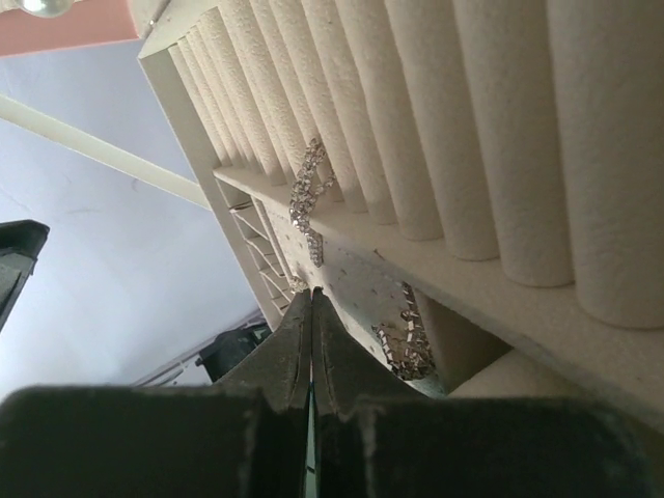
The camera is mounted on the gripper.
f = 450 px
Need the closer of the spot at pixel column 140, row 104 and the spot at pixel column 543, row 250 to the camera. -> spot at pixel column 543, row 250
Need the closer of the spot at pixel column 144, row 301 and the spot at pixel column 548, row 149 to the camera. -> spot at pixel column 548, row 149
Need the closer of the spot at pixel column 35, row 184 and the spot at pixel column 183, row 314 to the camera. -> spot at pixel column 35, row 184
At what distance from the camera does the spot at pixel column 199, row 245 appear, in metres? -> 0.835
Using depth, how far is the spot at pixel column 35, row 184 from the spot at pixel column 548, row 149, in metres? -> 0.733
